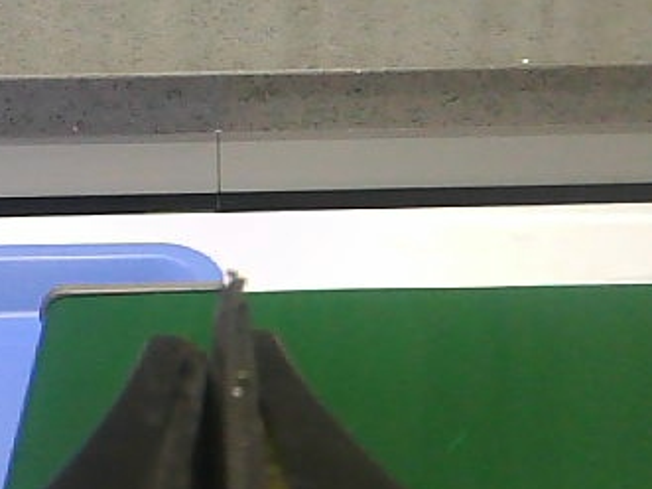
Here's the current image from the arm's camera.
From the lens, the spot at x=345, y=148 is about 59.7 cm away.
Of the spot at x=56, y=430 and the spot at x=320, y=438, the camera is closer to the spot at x=320, y=438.
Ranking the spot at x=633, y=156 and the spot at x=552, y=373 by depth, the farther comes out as the spot at x=633, y=156.
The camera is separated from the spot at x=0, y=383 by 45.9 cm.
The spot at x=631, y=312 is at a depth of 42.5 cm.
